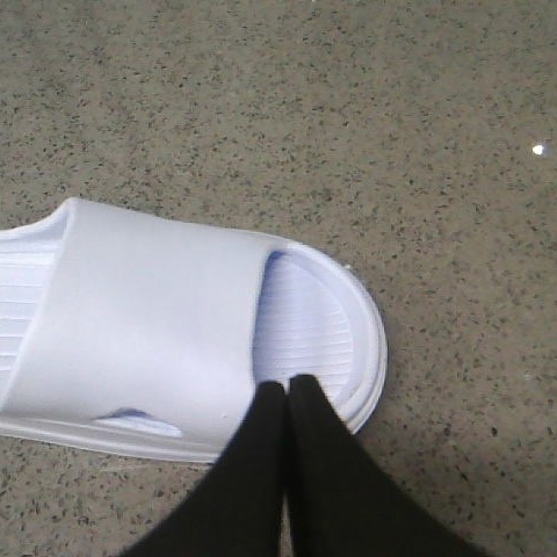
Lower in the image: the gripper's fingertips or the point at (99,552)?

the point at (99,552)

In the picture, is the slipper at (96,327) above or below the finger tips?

above

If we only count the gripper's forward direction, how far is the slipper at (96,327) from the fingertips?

about 2.9 inches

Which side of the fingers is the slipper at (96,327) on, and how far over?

2.5 inches to the left

